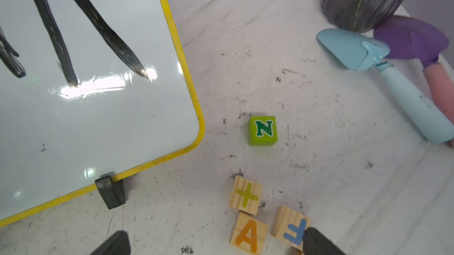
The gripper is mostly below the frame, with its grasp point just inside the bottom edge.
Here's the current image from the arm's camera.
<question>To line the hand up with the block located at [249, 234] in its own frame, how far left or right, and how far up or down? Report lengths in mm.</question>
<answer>Right 33 mm, down 74 mm</answer>
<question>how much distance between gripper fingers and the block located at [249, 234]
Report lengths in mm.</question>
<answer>99 mm</answer>
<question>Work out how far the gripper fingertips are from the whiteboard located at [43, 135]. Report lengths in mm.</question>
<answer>165 mm</answer>
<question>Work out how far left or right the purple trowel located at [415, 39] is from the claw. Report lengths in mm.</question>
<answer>Right 273 mm</answer>
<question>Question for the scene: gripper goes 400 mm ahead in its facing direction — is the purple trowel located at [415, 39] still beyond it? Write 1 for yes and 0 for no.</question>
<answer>0</answer>
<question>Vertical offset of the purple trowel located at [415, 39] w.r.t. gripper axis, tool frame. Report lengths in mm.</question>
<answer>Up 84 mm</answer>
